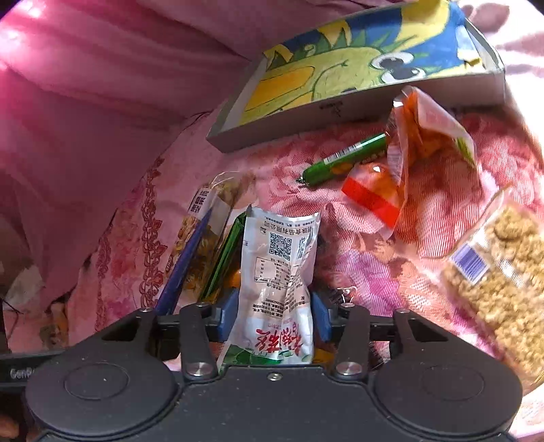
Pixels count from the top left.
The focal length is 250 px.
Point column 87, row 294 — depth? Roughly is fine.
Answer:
~425 mm
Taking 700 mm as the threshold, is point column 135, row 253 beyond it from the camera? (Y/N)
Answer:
N
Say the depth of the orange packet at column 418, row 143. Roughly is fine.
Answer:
~148 mm
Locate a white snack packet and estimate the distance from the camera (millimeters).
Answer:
column 277, row 272, 136 mm
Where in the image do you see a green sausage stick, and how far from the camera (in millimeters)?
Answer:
column 343, row 160, 202 mm
